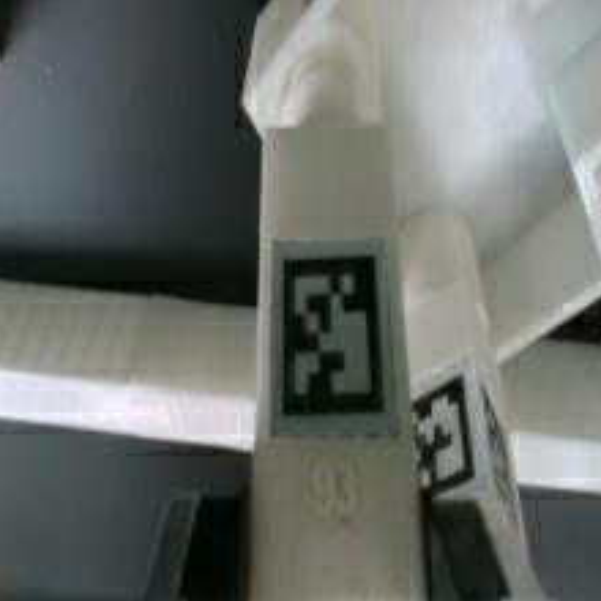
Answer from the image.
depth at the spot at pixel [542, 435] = 17.3cm.
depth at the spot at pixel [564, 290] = 14.6cm.
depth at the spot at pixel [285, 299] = 7.9cm.
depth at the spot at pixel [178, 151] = 16.7cm.
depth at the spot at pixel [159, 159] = 16.9cm.
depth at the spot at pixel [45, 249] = 19.5cm.
